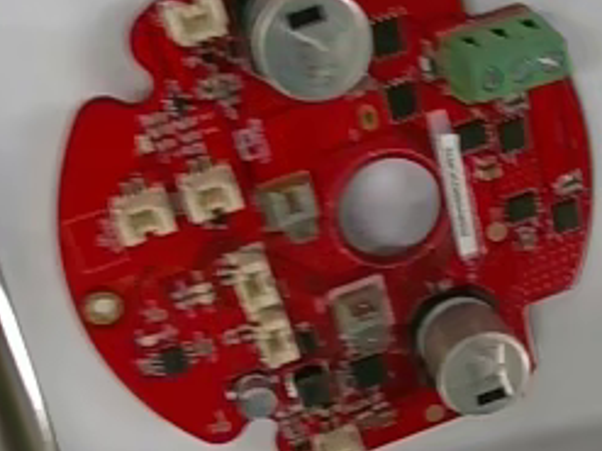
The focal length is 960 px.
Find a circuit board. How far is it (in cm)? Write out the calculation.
Pixel: (210, 247)
Opposite edges: (66, 281), (585, 129)
Size in the image = √((585 − 66)² + (281 − 129)²) = 541 px
Actual size ≈ 9.1 cm
Distance from the camera = focal length × actual size / size in the image = 960 × 9.1 / 541 = 16.1 cm
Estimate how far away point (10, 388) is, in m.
0.17
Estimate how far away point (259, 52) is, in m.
0.13
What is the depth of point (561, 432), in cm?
19.6
